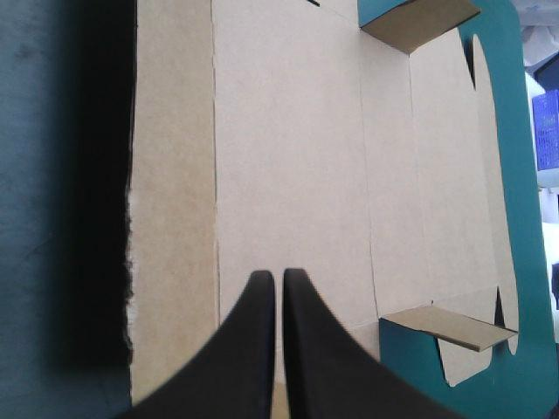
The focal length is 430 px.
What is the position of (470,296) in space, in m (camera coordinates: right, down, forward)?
(0.246, 0.138, 0.553)

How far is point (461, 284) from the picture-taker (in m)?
0.540

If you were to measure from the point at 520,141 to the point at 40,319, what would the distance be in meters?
0.808

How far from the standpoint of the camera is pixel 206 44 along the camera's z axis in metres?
0.286

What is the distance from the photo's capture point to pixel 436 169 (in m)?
0.529

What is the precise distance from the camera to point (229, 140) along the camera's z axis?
30.1cm

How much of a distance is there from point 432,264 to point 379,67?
228mm

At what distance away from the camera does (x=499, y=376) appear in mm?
587

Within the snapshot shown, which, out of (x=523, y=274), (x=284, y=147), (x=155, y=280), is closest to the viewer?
(x=155, y=280)

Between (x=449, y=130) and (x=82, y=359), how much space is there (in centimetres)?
50.7

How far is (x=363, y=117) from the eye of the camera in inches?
16.84

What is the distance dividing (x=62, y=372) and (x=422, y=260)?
0.374 meters

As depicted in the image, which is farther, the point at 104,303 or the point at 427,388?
the point at 427,388

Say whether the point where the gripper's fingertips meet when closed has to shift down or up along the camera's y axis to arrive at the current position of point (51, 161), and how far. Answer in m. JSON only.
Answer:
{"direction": "up", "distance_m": 0.045}

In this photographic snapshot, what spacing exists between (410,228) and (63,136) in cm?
35.9

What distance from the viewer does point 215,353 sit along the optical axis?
0.077m

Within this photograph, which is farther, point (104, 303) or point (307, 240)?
point (307, 240)

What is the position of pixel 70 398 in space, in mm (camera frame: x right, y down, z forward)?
(-99, 102, 210)

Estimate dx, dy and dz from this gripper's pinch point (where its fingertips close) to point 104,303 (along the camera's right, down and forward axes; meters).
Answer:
(-0.091, 0.029, 0.107)

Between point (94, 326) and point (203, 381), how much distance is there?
0.587 feet

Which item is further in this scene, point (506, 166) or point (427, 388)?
point (506, 166)

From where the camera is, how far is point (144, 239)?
0.644ft

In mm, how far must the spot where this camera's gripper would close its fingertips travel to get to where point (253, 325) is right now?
34

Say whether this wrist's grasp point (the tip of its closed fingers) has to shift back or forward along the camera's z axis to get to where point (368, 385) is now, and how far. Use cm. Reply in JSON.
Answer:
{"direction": "back", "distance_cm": 5.4}

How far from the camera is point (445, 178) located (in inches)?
21.44

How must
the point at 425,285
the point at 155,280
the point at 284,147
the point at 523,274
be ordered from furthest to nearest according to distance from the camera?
the point at 523,274 > the point at 425,285 > the point at 284,147 > the point at 155,280

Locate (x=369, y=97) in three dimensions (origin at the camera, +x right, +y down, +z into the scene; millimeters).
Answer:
(95, -93, 441)
